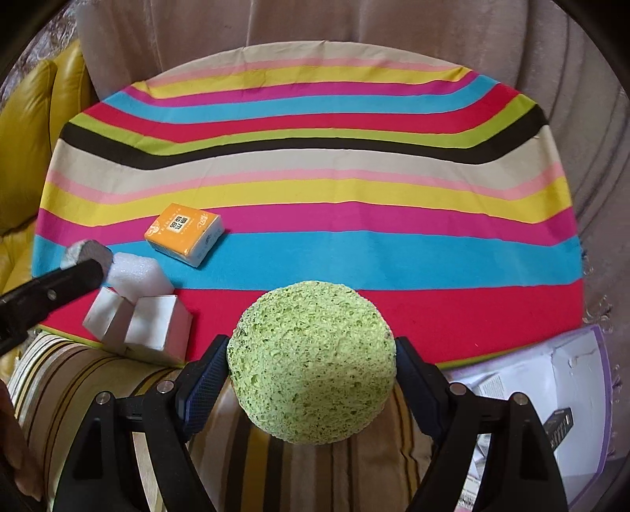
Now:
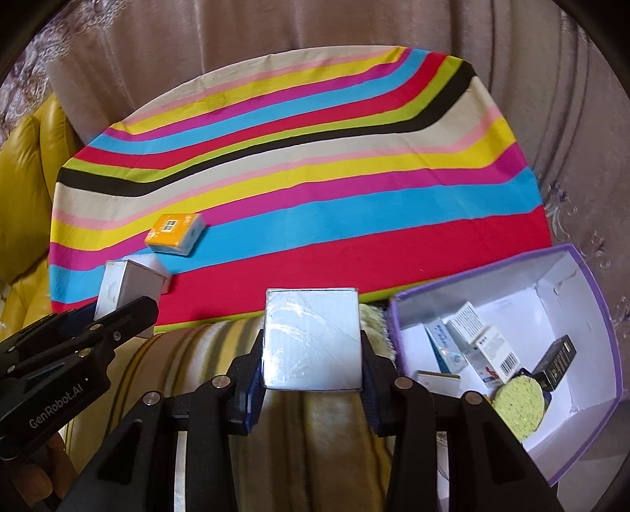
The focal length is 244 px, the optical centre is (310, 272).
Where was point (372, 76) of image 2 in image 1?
[431, 91]
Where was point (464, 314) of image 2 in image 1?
[492, 383]
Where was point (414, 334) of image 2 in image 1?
hidden
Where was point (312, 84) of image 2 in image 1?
[365, 83]
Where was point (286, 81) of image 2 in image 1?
[337, 74]
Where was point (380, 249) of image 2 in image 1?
[438, 311]
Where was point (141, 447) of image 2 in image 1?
on the gripper
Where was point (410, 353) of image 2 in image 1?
hidden
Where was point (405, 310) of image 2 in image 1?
hidden
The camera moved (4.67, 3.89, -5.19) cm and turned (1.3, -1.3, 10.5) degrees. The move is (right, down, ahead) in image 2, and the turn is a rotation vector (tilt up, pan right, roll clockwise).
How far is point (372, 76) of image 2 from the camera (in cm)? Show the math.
Same point in image 1: (431, 91)
Lens distortion: too large to triangulate
Estimated depth ≈ 42.9 cm
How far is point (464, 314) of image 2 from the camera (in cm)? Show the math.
Same point in image 1: (492, 383)
Lens distortion: too large to triangulate
Estimated depth ≈ 24.1 cm
